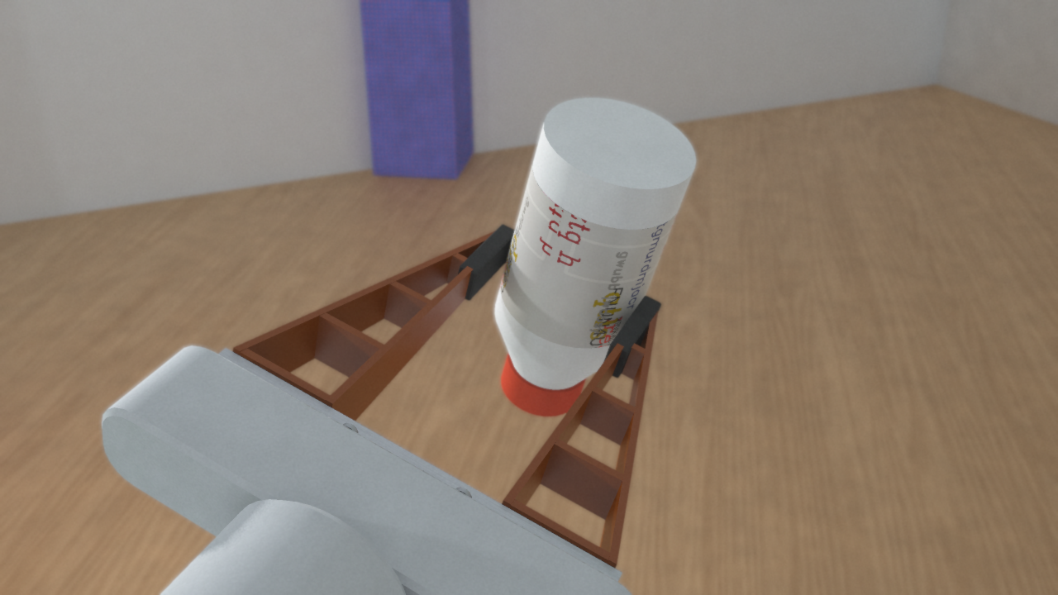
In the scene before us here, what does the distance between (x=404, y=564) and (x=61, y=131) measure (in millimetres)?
2636

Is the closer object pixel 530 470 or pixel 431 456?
pixel 530 470

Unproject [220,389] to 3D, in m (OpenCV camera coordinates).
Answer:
(-0.078, 0.023, 0.268)

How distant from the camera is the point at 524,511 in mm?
265

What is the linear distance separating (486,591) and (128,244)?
2454 mm

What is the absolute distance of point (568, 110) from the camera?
1.072 feet

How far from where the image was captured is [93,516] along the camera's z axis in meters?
1.591

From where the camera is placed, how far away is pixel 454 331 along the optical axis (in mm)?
2101

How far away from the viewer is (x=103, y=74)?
257.0 cm

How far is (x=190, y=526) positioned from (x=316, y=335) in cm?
137.4

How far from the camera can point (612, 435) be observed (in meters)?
0.312

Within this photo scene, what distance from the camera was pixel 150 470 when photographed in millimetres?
265

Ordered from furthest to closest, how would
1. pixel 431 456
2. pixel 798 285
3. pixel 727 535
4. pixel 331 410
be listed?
pixel 798 285, pixel 431 456, pixel 727 535, pixel 331 410

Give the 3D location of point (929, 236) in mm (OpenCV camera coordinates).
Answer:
(949, -144, 2503)

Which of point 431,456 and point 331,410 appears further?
point 431,456

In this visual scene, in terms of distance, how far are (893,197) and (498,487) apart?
1.567 m

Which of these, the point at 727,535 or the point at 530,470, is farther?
the point at 727,535

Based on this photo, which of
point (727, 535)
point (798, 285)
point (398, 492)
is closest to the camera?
point (398, 492)

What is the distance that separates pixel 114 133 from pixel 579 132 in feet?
8.431

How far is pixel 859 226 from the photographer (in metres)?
2.560

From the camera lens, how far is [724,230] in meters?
2.544

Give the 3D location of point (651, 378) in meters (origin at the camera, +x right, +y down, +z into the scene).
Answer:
(0.225, 0.149, 1.934)

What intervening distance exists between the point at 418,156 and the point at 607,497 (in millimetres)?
2625
